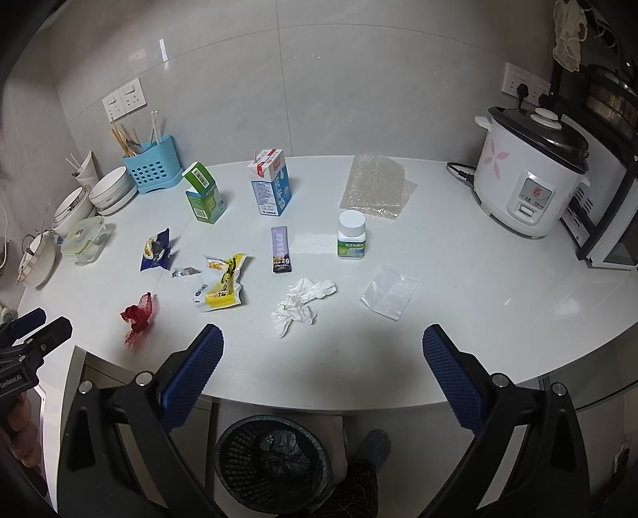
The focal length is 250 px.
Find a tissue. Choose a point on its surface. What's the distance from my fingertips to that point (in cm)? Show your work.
Where the fingertips would meet: pixel (327, 327), depth ≈ 12.9 cm
Tissue: pixel (293, 308), depth ≈ 30.6 cm
Forward = object depth - fingertip depth = 30.6 - 12.9 = 17.7 cm
Right of the fingertips ≈ -4.1 cm
Down from the fingertips ≈ 2.6 cm
Total distance = √(forward² + right² + down²) = √(17.7² + (-4.1)² + 2.6²) = 18.4 cm
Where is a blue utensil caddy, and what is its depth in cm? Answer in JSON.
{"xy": [156, 168], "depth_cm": 50.6}
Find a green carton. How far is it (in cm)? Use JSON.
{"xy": [207, 204], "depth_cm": 41.0}
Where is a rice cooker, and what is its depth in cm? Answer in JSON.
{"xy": [521, 169], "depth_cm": 29.9}
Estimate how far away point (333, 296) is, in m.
0.335
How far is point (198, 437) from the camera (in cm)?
68.4
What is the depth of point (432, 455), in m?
0.716
